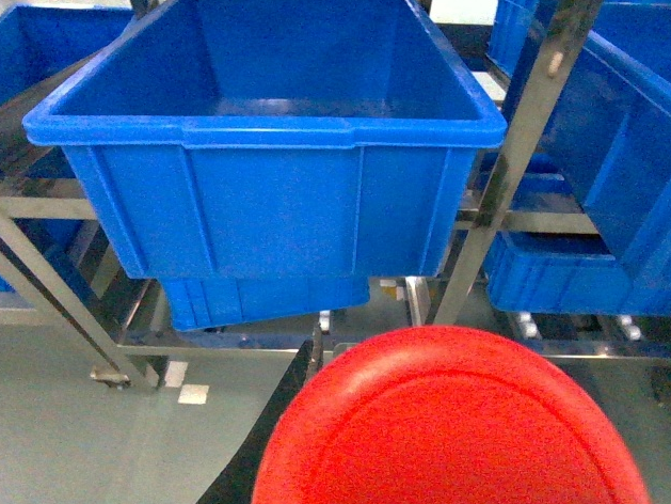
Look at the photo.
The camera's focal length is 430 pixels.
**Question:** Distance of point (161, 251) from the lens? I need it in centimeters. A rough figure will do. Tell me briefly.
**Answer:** Point (161, 251) sits about 40cm away.

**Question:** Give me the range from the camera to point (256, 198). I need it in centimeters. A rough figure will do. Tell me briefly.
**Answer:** Its depth is about 36cm.

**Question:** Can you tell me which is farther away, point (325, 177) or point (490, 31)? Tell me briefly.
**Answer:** Point (490, 31) is further.

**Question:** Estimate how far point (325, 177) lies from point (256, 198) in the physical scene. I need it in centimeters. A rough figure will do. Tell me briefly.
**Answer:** Roughly 6cm.

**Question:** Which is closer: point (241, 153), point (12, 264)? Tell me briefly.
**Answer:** Closer: point (241, 153)

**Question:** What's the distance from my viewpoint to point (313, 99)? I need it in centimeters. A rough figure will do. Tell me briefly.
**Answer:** Point (313, 99) sits about 77cm away.

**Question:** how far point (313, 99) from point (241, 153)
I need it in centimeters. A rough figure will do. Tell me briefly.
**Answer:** It's about 48cm.

